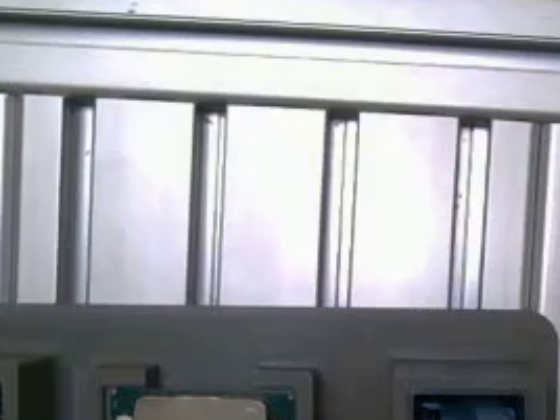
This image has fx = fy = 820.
the grey fixture tray located at <57, 347> depth estimate ... 246 mm
distance from camera to point <82, 412> ... 243 mm
lens-to-point <92, 61> distance ... 264 mm
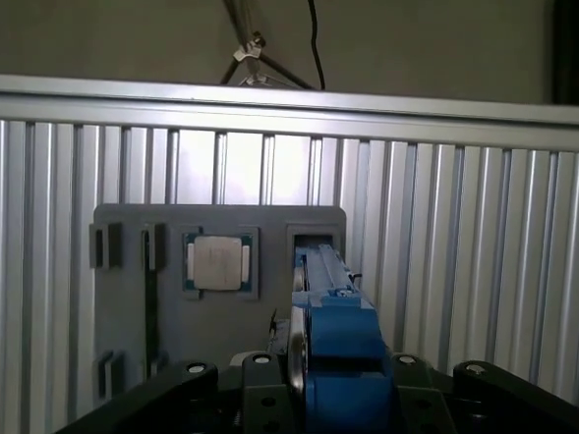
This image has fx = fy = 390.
the disk located at <337, 330> depth estimate ... 104 mm
distance from camera to the grey fixture tray located at <222, 222> ... 311 mm
lens-to-point <198, 43> distance ... 1101 mm
